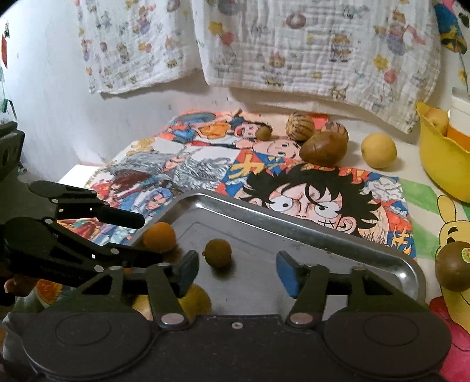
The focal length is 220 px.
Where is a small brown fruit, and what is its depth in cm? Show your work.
Location: (217, 253)
Edges: (216, 239), (216, 269)
Span in the image = 269 - 239 = 30 px
True span: about 2.9 cm
Distance = focal length * true span / span in the image = 220 * 2.9 / 30 = 21.3 cm
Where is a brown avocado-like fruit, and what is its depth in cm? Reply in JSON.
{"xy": [323, 148], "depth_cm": 28.9}
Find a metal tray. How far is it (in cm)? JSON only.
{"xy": [323, 231], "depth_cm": 20.7}
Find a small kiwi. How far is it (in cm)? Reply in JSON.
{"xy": [263, 132], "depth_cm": 38.0}
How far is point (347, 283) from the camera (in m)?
0.079
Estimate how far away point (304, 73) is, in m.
0.343
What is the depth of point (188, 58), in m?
0.403
